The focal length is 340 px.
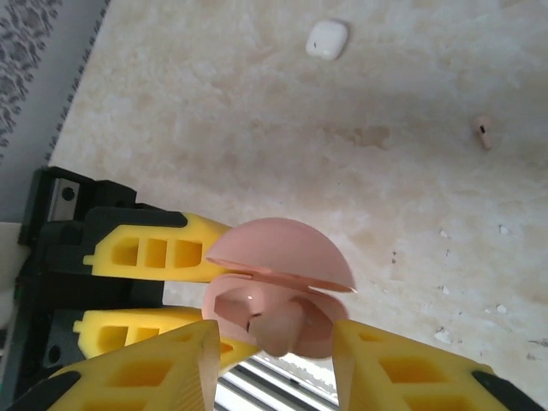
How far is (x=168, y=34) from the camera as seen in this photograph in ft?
1.714

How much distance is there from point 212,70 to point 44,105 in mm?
357

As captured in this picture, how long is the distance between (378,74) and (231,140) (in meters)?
0.197

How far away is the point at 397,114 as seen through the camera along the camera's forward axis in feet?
1.210

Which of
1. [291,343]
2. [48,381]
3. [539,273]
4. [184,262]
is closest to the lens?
[48,381]

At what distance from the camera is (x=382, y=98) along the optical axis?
37.8 centimetres

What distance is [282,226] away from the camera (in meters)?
0.109

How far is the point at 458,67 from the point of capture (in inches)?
13.90

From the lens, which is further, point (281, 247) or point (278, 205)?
point (278, 205)

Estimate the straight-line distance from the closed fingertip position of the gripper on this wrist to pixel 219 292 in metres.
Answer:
0.025

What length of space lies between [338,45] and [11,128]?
22.05 inches

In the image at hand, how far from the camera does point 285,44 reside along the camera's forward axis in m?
0.438

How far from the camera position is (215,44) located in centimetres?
48.2

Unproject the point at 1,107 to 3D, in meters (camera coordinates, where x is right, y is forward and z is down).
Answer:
(-0.452, 0.552, -0.168)

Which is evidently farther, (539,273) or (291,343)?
(539,273)

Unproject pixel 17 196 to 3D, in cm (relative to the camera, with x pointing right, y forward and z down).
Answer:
(-47.0, 61.0, -2.3)

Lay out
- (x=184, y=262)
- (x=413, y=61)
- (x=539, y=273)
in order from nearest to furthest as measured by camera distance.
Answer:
(x=184, y=262) → (x=539, y=273) → (x=413, y=61)

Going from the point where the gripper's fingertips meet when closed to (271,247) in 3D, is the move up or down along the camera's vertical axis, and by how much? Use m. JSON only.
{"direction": "up", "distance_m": 0.024}

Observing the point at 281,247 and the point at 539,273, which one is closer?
the point at 281,247

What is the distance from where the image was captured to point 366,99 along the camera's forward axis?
385 mm

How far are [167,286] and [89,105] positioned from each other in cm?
34.7

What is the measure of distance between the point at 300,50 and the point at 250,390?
0.415 meters

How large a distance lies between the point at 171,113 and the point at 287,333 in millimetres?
458

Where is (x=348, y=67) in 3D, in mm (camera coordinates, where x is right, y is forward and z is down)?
(88, 400, -169)

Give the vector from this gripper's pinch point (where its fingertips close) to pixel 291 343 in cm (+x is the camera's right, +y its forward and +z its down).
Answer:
(0.4, 0.5, 0.4)

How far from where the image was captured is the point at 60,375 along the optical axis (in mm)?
63

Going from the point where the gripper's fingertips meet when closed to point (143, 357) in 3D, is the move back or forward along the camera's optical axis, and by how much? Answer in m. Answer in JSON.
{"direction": "back", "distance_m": 0.023}
